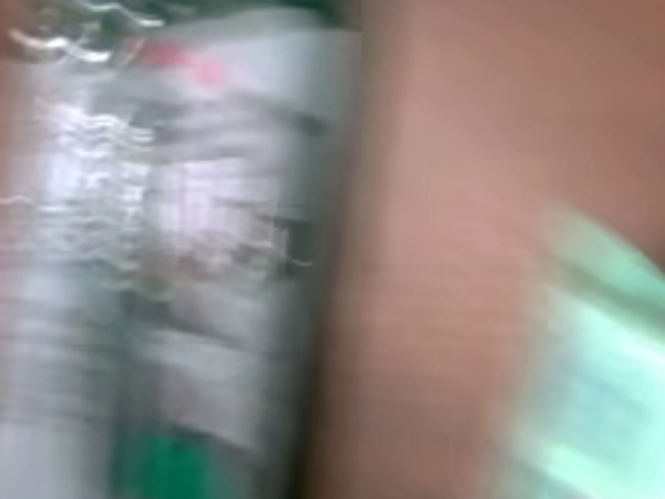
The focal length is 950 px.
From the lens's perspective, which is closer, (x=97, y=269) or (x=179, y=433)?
(x=179, y=433)

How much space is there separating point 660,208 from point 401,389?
77 mm

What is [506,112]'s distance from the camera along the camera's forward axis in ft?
0.71

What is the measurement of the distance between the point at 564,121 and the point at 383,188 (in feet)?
0.17

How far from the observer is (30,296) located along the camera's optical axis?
0.31 metres

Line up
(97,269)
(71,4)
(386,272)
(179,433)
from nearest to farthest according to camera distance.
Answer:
(386,272)
(179,433)
(97,269)
(71,4)

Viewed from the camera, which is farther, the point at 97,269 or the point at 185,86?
the point at 97,269

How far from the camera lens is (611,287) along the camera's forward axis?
0.608 ft

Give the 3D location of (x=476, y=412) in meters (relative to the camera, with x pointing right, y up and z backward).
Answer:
(0.033, -0.037, -0.214)

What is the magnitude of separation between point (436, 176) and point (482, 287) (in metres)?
0.03

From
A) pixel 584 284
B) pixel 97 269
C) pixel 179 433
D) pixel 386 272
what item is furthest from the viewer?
pixel 97 269

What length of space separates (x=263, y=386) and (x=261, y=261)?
0.102ft

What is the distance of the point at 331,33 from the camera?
0.25 metres

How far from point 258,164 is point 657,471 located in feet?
0.42

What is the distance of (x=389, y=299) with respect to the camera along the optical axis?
0.765 ft

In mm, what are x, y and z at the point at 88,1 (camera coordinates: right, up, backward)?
(-78, 81, -317)

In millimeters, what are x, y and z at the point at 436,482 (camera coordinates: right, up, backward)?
(24, -54, -219)

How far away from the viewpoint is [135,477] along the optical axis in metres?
0.27

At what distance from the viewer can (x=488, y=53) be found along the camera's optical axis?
221 mm

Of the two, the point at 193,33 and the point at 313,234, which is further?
the point at 193,33

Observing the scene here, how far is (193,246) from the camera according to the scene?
0.26 metres

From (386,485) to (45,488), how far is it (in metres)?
0.12

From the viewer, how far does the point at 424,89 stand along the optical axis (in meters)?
0.23
